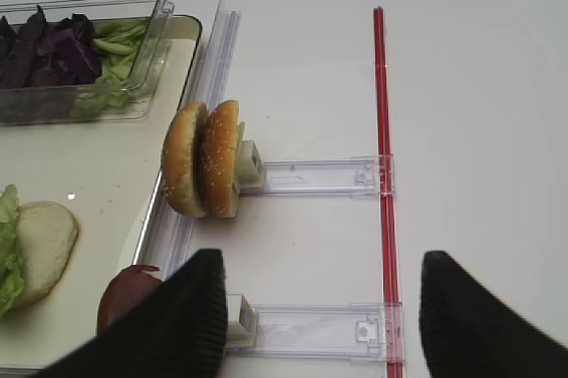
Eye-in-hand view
Input: Do you know how far the fingertips are from the tray near (96, 167)? Report lengths in centimetres. A rough figure will do. Tell me briefly.
Output: About 38 centimetres straight-line.
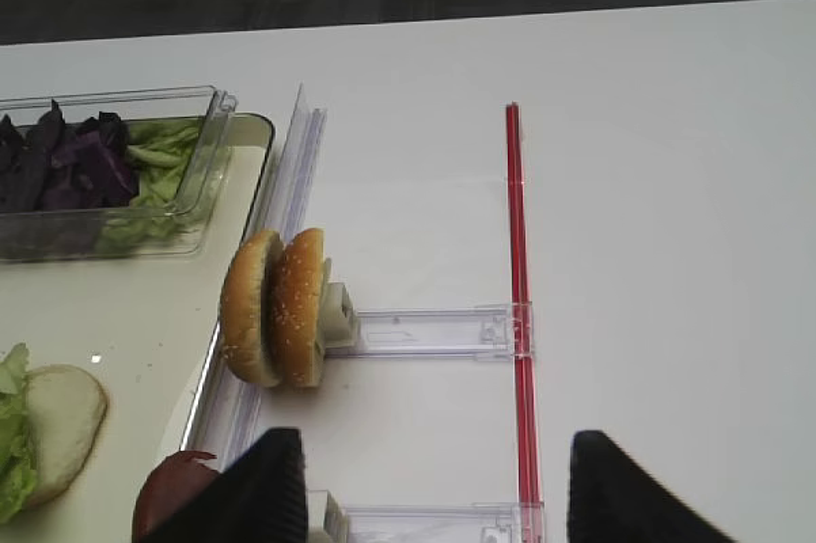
Input: Do you know how far the fingertips are from the tray near (131, 321)? Report lengths in centimetres. A rough figure will do. Tell me briefly.
Output: About 38 centimetres straight-line.
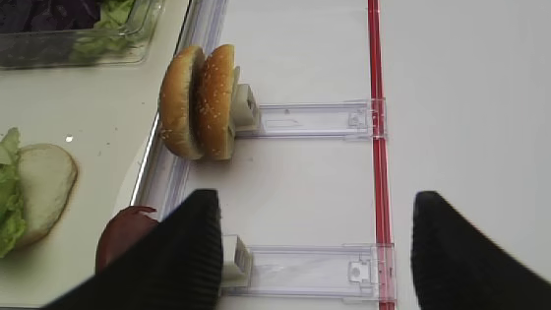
Input: Do you know how far the fingertips are from the tray near (94, 111)? Report lengths in centimetres. A rough figure will do. Tell me briefly.
Output: About 38 centimetres straight-line.
